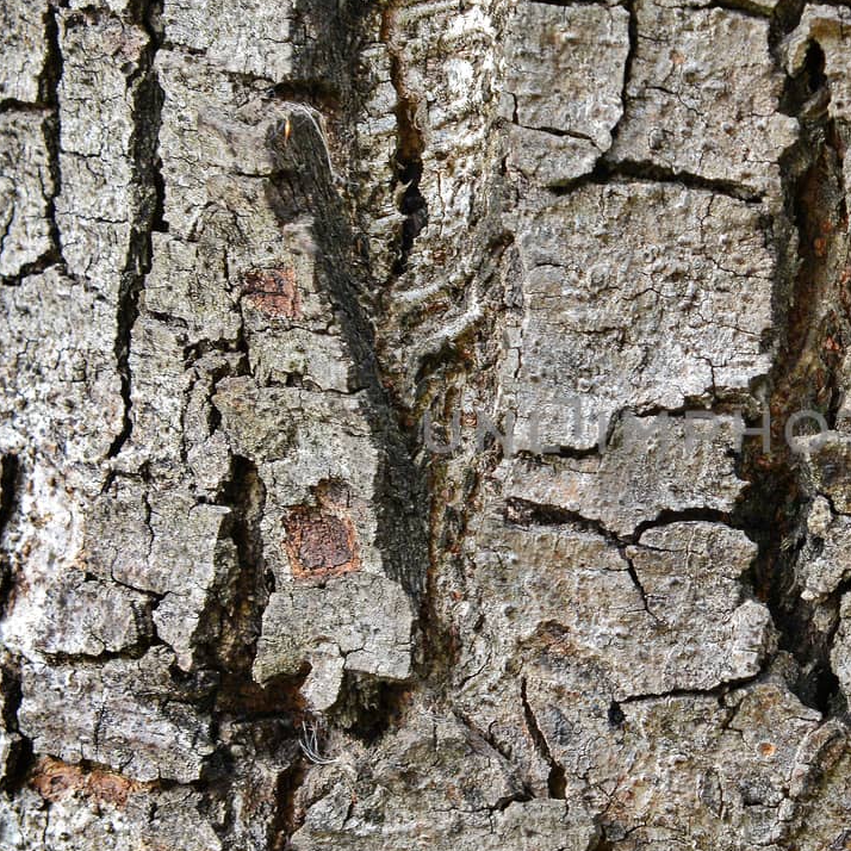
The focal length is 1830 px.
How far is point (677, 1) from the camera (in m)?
0.26
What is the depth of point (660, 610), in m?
0.26
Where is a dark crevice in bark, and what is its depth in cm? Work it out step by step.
Location: (805, 374)
Opposite edges: (799, 695), (817, 54)
Size in the image = sqrt((817 - 799)**2 + (695 - 54)**2) = 641 px
True size ~ 9.2 cm
Depth = focal length * true size / size in the image = 1830 * 9.2 / 641 = 26.3 cm
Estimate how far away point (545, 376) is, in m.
0.26
